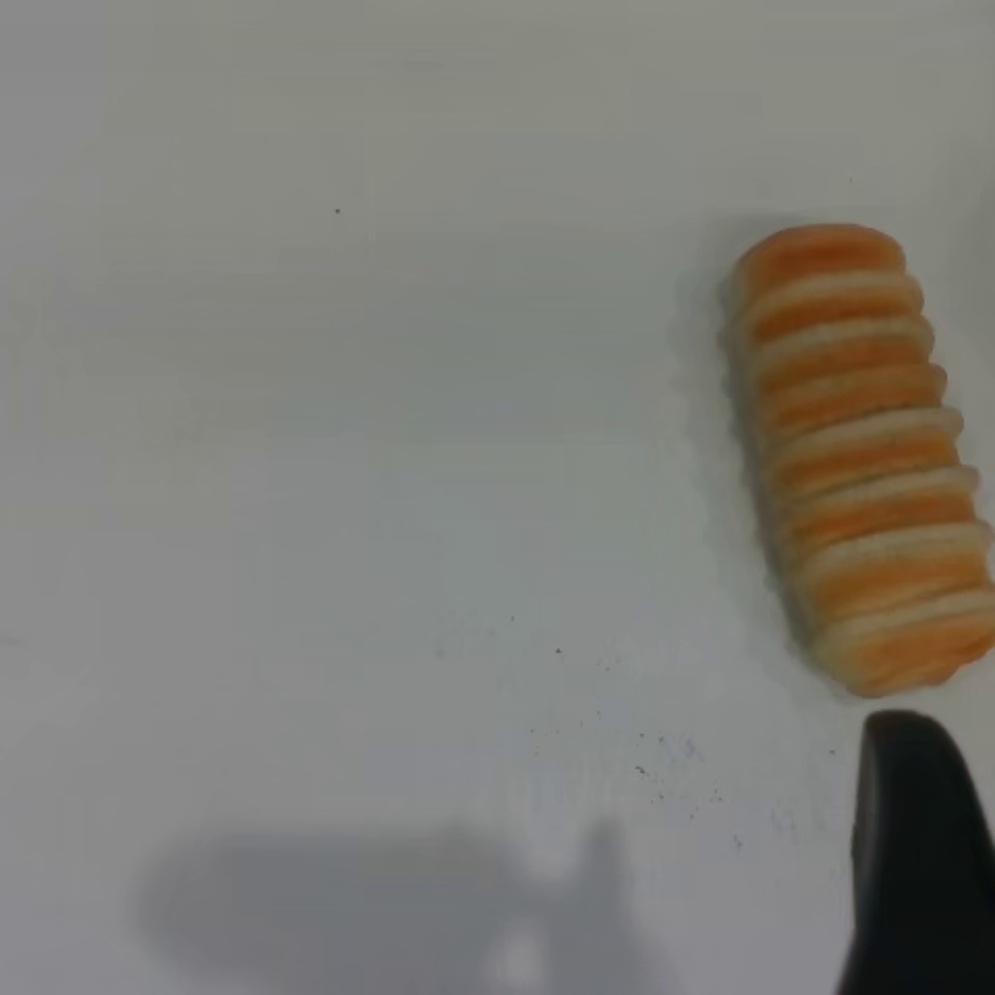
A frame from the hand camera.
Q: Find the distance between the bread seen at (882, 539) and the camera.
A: Looks like 31.4 centimeters.
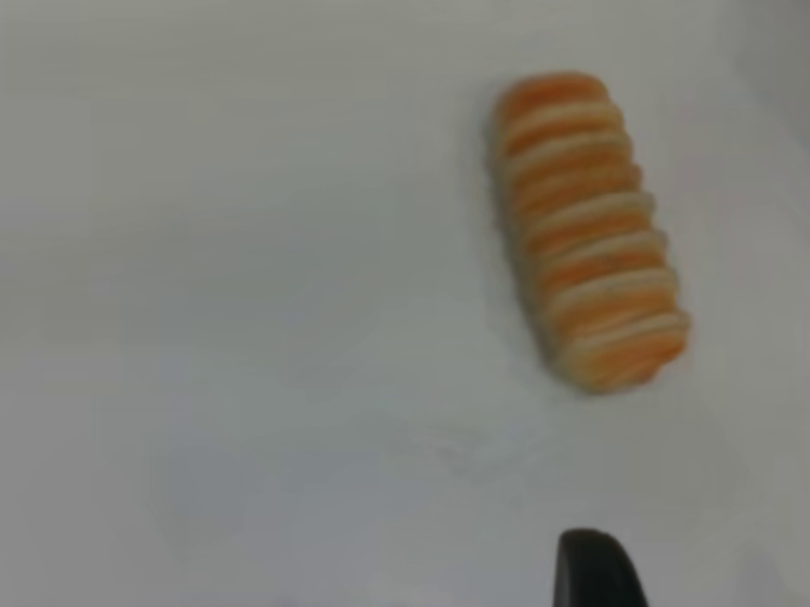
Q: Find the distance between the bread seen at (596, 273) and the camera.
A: Looks like 34.9 centimeters.
